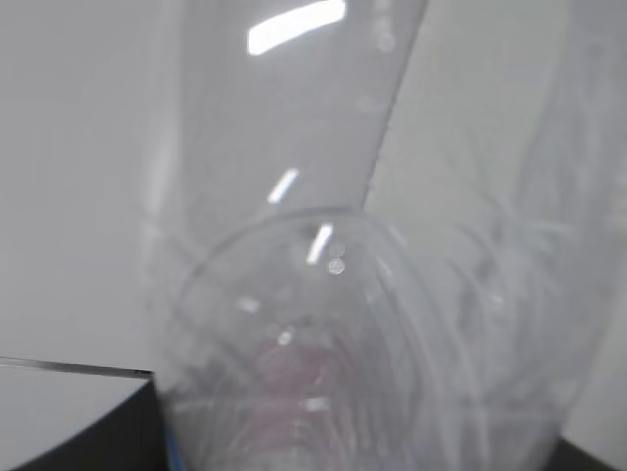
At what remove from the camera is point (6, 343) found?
32.6 centimetres

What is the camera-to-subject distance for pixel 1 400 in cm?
34.1

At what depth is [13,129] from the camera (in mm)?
289

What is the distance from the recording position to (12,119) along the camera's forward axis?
28.7 centimetres

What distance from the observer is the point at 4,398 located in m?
0.341

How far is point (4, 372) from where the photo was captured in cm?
33.6
